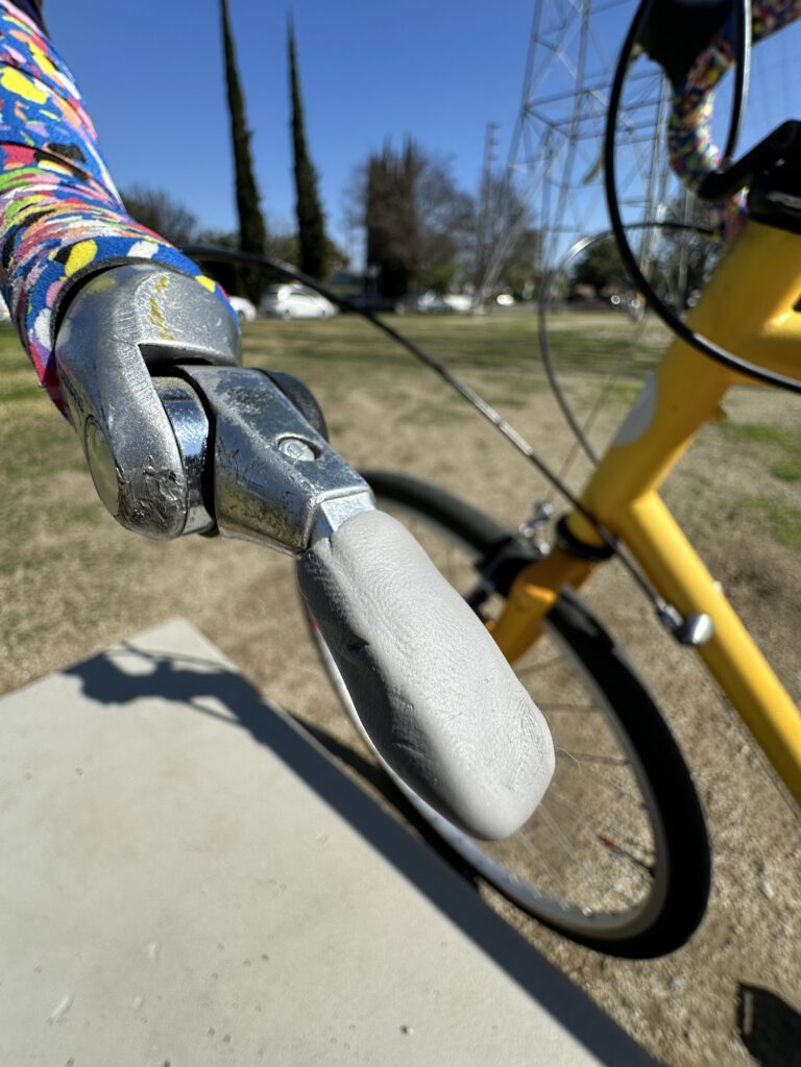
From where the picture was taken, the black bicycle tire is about 24.7 in away.
